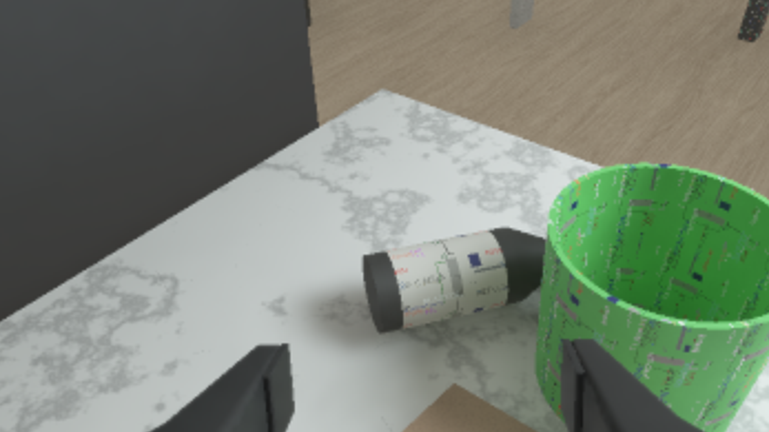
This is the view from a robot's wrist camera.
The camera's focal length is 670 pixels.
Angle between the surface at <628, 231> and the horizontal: 88 degrees
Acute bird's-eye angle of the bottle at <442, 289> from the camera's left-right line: 15 degrees
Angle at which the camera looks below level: 38 degrees
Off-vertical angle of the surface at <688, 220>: 2 degrees
